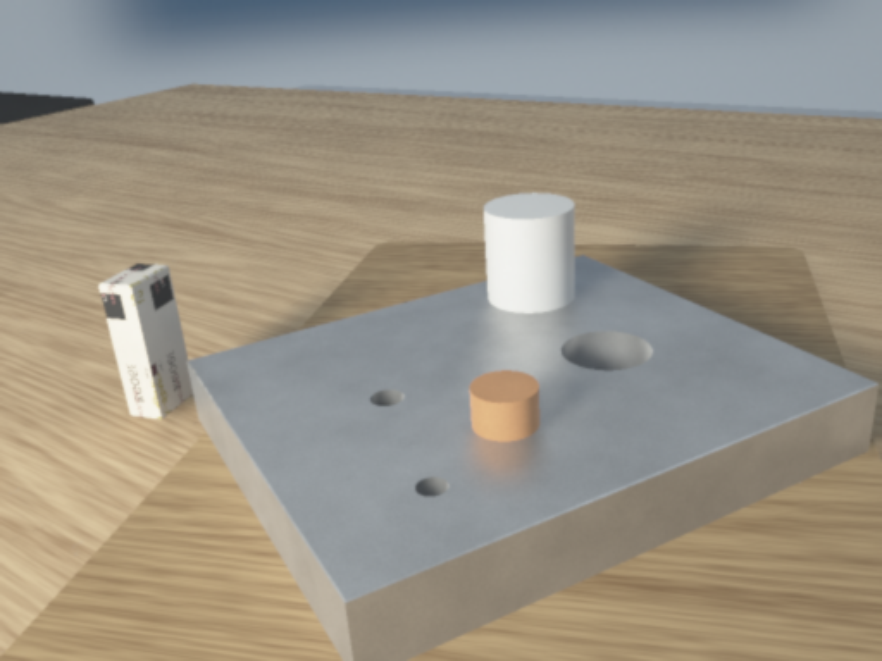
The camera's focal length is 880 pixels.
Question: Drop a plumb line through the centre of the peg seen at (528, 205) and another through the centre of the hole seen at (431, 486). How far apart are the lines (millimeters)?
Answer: about 150 mm

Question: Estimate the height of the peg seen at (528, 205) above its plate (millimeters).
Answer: about 42 mm

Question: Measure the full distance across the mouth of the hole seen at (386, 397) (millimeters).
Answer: about 12 mm

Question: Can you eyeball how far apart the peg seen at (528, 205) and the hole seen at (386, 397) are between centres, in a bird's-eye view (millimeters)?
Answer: about 105 mm

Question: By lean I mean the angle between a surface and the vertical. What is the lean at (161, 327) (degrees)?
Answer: about 0°

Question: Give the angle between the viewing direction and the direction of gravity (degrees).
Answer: about 66°

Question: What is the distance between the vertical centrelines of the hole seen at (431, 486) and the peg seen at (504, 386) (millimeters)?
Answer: about 42 mm

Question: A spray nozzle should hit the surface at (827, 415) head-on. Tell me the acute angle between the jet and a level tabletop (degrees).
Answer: about 1°

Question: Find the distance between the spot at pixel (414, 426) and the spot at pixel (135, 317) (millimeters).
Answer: about 131 mm

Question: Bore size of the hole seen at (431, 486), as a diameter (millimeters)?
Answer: about 10 mm

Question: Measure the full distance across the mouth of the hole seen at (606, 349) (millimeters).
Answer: about 35 mm

